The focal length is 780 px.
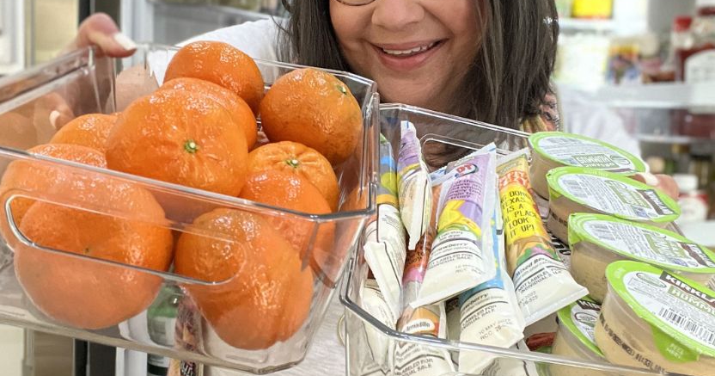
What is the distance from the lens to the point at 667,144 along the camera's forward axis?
6.47ft

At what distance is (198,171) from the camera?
43cm

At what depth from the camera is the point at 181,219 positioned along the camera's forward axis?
40 centimetres

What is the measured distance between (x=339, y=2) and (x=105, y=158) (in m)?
0.56

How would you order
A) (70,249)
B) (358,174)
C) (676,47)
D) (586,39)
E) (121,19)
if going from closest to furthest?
(70,249)
(358,174)
(121,19)
(676,47)
(586,39)

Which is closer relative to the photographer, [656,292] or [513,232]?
[656,292]

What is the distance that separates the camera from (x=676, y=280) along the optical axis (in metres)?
0.46

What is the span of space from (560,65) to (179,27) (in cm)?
102

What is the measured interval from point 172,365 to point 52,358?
29.0 inches

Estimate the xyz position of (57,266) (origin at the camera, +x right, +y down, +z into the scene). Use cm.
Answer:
(-15, 4, 40)

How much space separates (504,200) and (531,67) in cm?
52

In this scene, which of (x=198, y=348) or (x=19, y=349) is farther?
(x=19, y=349)

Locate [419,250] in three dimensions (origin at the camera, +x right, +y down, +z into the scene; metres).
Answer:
(0.04, 0.04, 0.50)

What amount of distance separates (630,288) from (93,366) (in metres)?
1.31

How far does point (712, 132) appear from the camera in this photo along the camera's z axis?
1718 mm

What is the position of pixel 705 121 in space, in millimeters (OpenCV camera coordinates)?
(766, -145, 1737)

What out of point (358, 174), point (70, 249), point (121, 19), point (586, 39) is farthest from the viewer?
point (586, 39)

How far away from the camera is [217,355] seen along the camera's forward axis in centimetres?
43

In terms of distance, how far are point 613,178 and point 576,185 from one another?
0.15ft

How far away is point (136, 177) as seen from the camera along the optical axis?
1.28 feet

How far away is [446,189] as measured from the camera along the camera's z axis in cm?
54

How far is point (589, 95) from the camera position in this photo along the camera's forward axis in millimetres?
2018

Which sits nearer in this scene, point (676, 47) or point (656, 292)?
point (656, 292)
